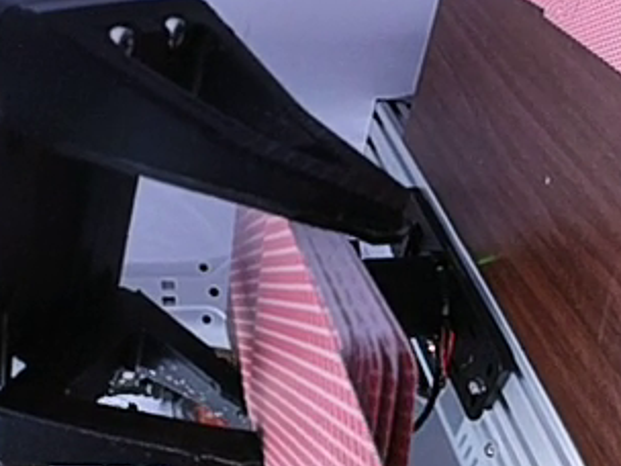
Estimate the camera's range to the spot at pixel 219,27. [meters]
0.153
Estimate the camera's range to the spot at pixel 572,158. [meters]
0.374
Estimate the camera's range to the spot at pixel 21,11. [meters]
0.107
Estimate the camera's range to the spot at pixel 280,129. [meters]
0.143
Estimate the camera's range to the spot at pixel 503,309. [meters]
0.452
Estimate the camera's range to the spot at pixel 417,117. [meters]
0.579
